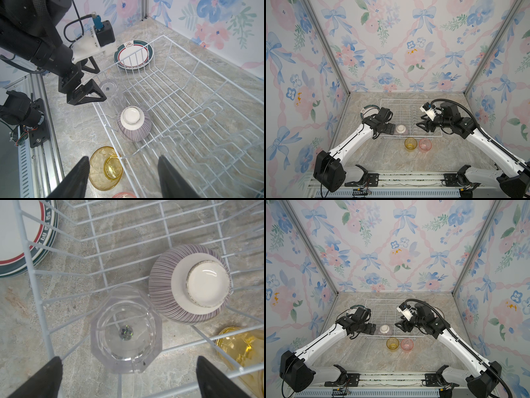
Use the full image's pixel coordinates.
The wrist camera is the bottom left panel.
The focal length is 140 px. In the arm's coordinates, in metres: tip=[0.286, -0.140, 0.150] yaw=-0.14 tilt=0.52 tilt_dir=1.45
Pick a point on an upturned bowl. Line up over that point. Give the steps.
Upturned bowl: pixel (189, 283)
Spot straight below the gripper: (128, 348)
Offset right in the picture ≈ 0.067 m
Offset up in the picture ≈ 0.055 m
Picture right, in the arm's axes = (cos(yaw), sin(yaw)) = (cos(-0.14), sin(-0.14)) = (0.990, -0.140)
Picture up, in the arm's axes = (-sin(yaw), cos(yaw)) = (0.140, 0.990)
Move = offset right × picture right + offset up × picture up = 0.067 × (0.990, -0.140) + 0.055 × (0.140, 0.990) = (0.074, 0.045) m
New position = tip + move = (0.286, -0.140) + (0.074, 0.045) = (0.360, -0.095) m
Length of the move = √(0.074² + 0.045²) = 0.087 m
Already lined up (within 0.02 m)? 0.087 ≥ 0.02, so no
